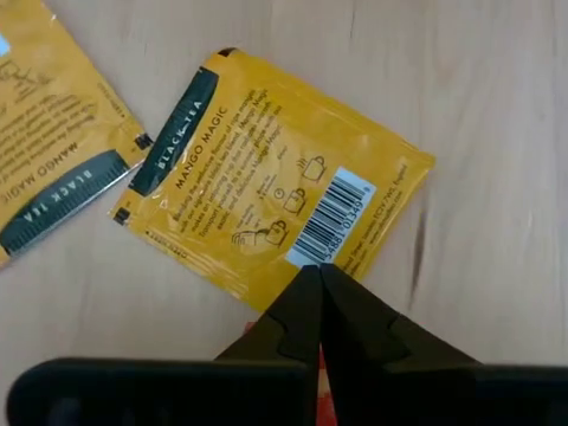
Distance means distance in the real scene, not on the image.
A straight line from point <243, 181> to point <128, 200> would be three centimetres long.
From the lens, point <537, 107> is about eleven centimetres away.
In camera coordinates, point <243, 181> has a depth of eleven centimetres.
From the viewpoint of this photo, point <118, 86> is eleven centimetres away.
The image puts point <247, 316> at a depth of ten centimetres.
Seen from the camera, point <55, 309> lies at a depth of ten centimetres.
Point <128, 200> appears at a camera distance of ten centimetres.
